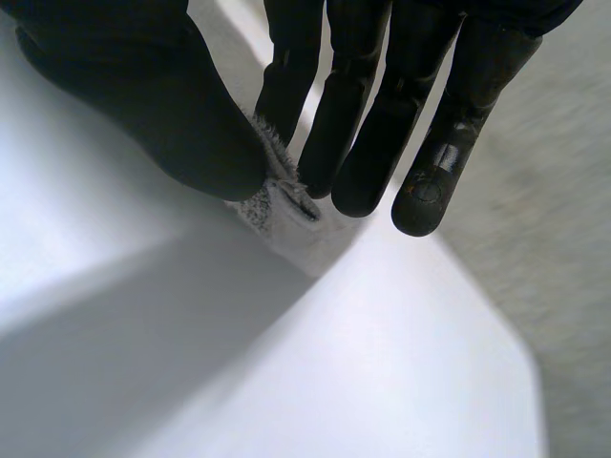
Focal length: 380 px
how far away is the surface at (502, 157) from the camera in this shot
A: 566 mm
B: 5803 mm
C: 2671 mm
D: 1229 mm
A

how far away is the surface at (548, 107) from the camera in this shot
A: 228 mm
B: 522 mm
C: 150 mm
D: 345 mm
B

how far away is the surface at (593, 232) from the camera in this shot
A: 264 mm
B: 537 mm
B

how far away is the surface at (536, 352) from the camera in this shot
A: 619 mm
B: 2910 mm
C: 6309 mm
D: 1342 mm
A

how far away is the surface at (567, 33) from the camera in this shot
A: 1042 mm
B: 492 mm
B

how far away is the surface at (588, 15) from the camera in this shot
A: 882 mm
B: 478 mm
B

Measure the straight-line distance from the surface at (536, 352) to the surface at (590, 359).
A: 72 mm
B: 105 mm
A

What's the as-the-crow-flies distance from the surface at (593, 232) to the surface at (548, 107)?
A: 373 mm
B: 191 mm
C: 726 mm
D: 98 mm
B

